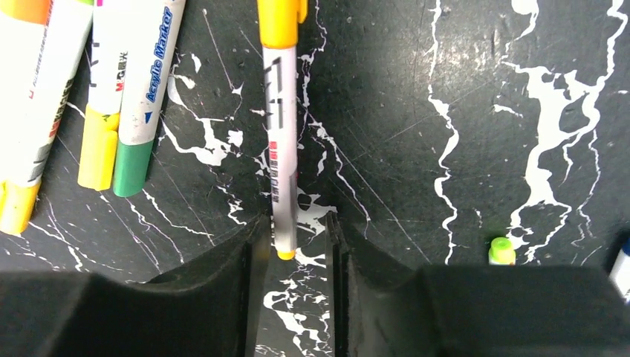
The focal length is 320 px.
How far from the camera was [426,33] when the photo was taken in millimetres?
99

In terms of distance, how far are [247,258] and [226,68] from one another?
0.212ft

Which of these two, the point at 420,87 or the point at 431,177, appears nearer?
the point at 420,87

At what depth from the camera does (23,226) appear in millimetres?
158

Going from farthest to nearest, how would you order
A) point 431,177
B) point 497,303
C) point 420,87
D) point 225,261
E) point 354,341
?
point 431,177 → point 420,87 → point 225,261 → point 354,341 → point 497,303

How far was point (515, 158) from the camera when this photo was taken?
12.4cm

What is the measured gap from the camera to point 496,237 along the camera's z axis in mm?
151

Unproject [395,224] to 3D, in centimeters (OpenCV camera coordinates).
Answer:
(3.7, 2.0, 15.1)

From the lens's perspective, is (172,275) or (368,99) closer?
(172,275)

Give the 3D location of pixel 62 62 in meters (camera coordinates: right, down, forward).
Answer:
(-0.081, -0.038, 0.102)

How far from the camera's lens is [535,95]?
0.356ft

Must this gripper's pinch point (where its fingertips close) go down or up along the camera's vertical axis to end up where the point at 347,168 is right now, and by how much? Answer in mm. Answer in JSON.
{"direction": "up", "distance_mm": 23}

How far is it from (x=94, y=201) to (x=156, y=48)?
0.096 meters

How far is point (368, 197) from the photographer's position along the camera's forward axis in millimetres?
142

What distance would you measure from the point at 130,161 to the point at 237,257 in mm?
69

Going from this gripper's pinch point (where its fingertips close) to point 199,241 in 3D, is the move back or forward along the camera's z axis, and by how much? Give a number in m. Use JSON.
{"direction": "forward", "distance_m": 0.019}

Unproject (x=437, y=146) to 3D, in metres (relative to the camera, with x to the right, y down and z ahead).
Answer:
(0.047, -0.014, 0.123)

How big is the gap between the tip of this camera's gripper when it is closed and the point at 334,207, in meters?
0.018

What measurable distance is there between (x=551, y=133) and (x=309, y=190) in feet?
0.311

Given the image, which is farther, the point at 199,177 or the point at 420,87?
the point at 199,177

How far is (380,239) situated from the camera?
0.516 ft

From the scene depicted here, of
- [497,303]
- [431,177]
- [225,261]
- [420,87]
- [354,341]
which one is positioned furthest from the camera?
[431,177]

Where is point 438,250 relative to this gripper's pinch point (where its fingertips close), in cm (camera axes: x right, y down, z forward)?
(6.9, 1.7, 1.0)

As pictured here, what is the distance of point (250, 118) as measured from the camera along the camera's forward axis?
12.2cm

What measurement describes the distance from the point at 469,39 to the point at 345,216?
85mm

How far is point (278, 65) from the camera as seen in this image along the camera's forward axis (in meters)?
0.096
